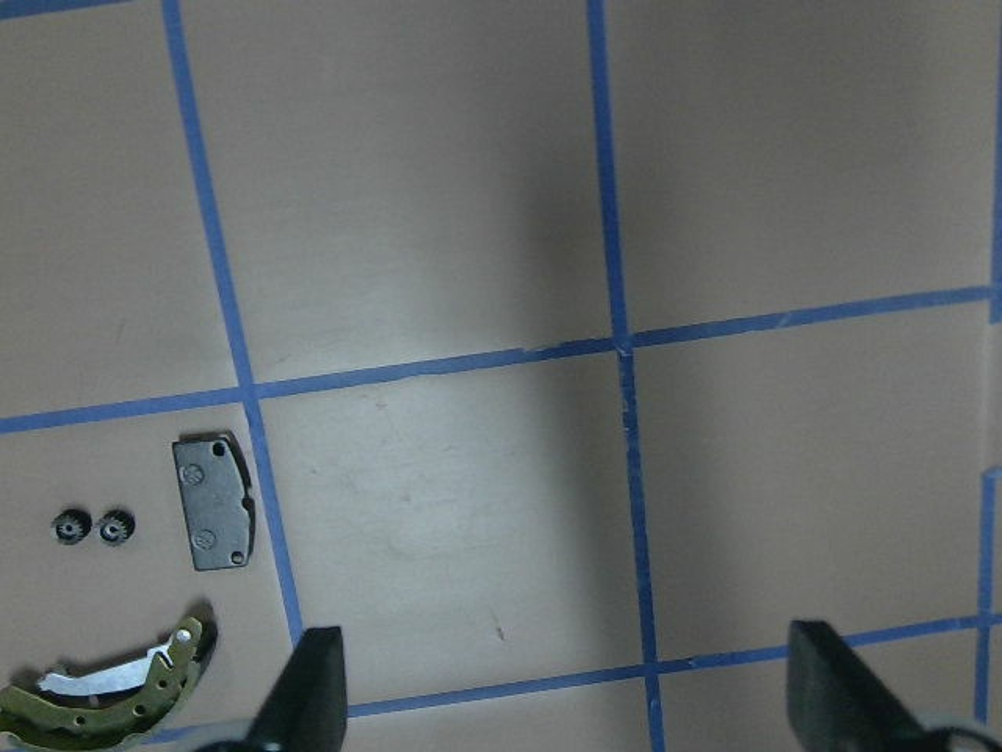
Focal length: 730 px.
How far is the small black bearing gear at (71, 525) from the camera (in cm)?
45.6
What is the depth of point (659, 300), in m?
0.459
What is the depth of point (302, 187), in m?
0.436
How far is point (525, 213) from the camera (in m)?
0.444
